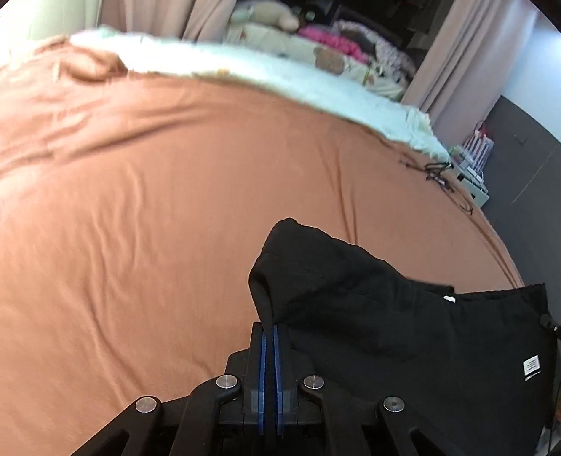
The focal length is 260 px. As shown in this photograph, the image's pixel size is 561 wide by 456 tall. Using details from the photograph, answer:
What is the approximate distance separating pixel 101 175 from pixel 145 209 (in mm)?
93

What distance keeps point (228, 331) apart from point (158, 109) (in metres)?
0.43

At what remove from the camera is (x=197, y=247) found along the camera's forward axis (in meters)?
0.24

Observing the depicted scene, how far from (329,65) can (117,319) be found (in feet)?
4.85

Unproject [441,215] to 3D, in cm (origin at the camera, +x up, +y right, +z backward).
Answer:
(4.1, 39.2, -54.5)

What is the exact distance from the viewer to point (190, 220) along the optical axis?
26.5cm

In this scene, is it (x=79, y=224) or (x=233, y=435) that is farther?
(x=79, y=224)

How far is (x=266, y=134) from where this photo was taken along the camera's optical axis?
1.579ft

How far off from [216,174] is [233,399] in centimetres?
30.7

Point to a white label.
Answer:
(531, 366)

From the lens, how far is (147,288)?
19.4 centimetres

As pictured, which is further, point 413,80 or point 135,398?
point 413,80

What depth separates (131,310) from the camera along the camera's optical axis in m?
0.17

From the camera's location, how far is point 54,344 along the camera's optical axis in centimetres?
12.6

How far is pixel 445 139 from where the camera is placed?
4.710 feet

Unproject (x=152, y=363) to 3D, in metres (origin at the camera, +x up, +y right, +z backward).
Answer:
(-0.097, -0.094, -0.154)

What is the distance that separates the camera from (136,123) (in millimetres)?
371

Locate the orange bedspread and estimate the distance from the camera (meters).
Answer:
[139,232], 0.231 meters

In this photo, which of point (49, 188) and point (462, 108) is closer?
point (49, 188)
